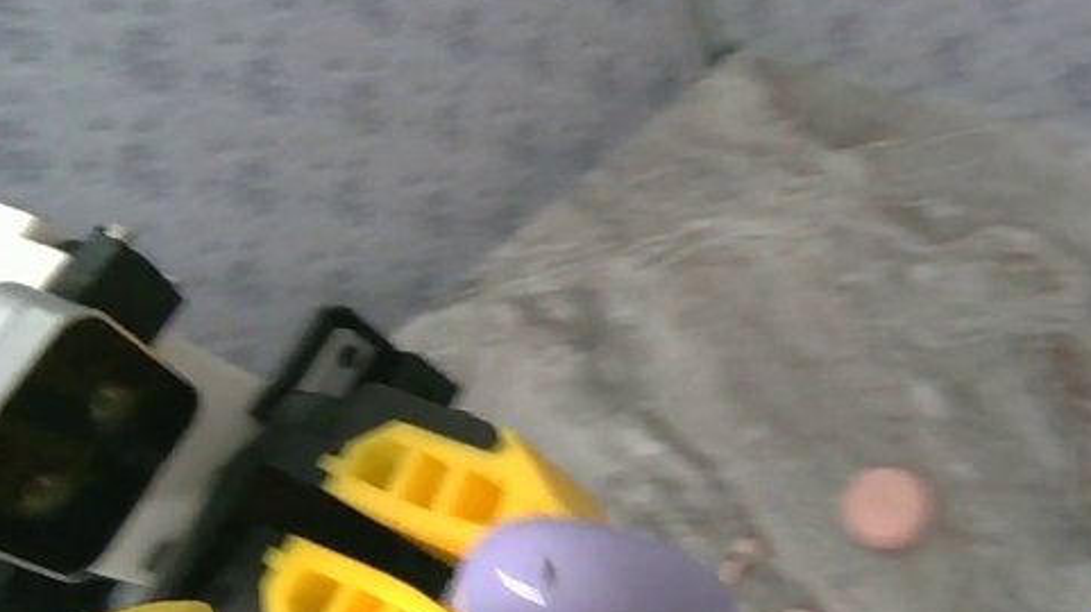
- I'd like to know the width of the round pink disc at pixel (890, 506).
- Something like 5 cm.
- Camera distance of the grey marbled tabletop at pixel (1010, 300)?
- 59 cm or so.
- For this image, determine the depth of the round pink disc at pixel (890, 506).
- It's 50 cm away.
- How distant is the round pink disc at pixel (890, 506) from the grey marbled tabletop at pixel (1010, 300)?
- My estimate is 18 cm.
